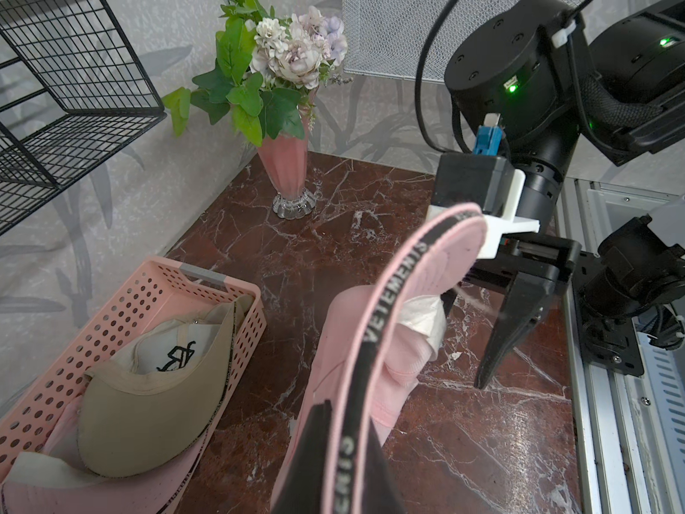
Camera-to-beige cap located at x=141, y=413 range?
Around 12 inches
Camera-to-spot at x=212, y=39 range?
Around 24 inches
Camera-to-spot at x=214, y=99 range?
Around 14 inches
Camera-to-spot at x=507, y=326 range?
Around 7 inches
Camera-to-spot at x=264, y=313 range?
Around 19 inches
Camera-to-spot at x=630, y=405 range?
Around 15 inches
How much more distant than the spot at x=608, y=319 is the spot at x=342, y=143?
Around 14 inches
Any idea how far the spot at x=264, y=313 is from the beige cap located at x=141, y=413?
Around 8 inches
